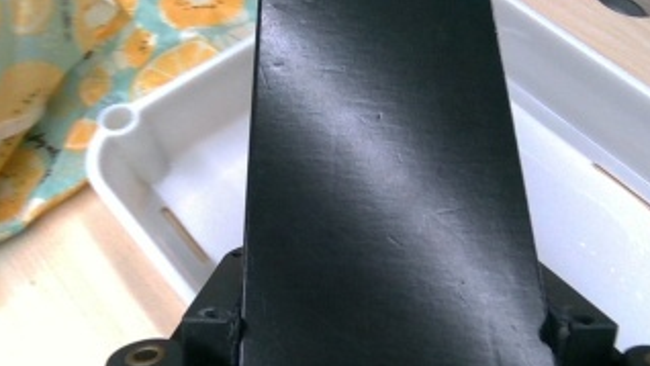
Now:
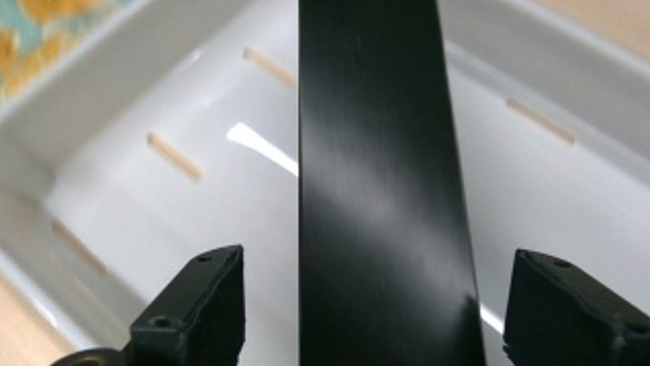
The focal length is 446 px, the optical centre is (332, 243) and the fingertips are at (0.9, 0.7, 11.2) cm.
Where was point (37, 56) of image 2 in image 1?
[174, 55]
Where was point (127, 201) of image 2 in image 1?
[232, 197]
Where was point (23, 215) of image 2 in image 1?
[138, 193]
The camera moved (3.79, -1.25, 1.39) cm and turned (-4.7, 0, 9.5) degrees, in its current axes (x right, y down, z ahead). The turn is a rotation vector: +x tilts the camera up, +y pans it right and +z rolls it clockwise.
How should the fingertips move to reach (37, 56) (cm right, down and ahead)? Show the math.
In image 1: (174, 55)
Lens distortion: small
With the camera's turn undone = (174, 55) rotated by (4.7, 0, -9.5) degrees = (135, 41)
Parallax in x = 135 - 37 = 98 px
Pixels from centre = 135 - 332 = -197 px
Depth = (focal length · move right - pixels from centre · move ahead) / parallax = (446 · 3.79 - (-197) · 1.39) / 98 = (1690.34 - (-273.83)) / 98 = 1964.17 / 98 = 20.0 cm
Right of the camera ≈ -13.4 cm
Down from the camera ≈ -8.5 cm
From the fingertips = (right, down, depth) - fingertips = (-13.4, -8.5, 20.0) - (0.9, 0.7, 11.2) = (-14.3, -9.2, 8.8) cm
Between the fingers? no
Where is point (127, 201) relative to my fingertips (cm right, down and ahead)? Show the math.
In image 1: (232, 197)
Lens distortion: small
With the camera's turn undone = (232, 197) rotated by (4.7, 0, -9.5) degrees = (222, 177)
Parallax in x = 222 - 127 = 95 px
Pixels from centre = 222 - 332 = -110 px
Depth = (focal length · move right - pixels from centre · move ahead) / parallax = (446 · 3.79 - (-110) · 1.39) / 95 = (1690.34 - (-152.9)) / 95 = 1843.24 / 95 = 19.4 cm
Right of the camera = (x - centre x) · depth / focal length = (127 - 332) · 19.4 / 446 = -8.9 cm
Down from the camera = (y - centre y) · depth / focal length = (201 - 243) · 19.4 / 446 = -1.8 cm
From the fingertips = (right, down, depth) - fingertips = (-8.9, -1.8, 19.4) - (0.9, 0.7, 11.2) = (-9.8, -2.5, 8.2) cm
Between the fingers? no
